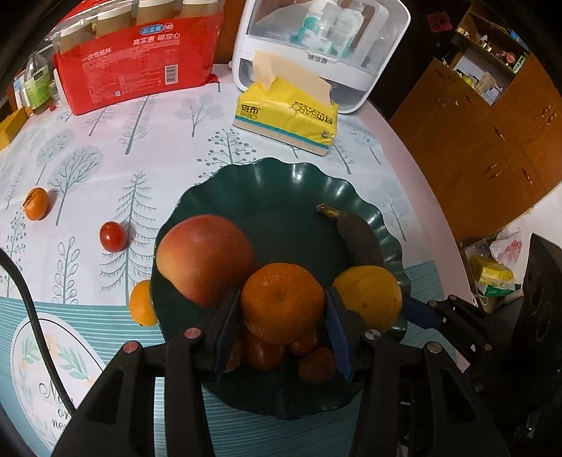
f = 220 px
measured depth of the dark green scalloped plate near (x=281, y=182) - 22.1 centimetres
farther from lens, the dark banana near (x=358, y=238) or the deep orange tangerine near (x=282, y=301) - The dark banana
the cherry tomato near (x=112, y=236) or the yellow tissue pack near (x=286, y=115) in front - The cherry tomato
